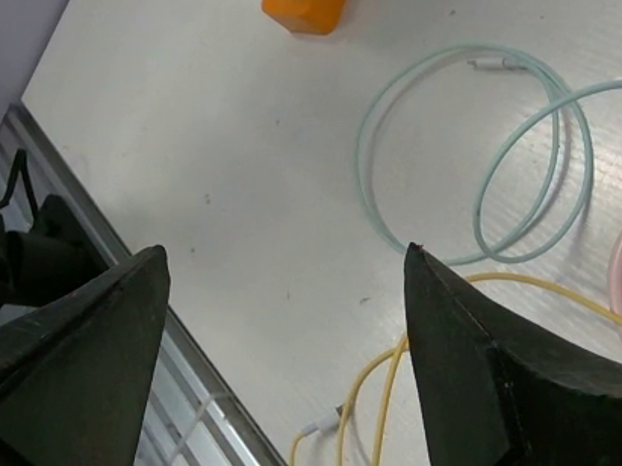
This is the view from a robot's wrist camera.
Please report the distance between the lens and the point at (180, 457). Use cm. 42.4 cm
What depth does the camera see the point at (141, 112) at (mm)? 538 mm
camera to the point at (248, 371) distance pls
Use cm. 40.0 cm
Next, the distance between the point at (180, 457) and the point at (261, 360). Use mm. 97 mm
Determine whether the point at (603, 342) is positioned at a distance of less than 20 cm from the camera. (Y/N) N
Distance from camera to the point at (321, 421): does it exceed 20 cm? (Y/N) Y
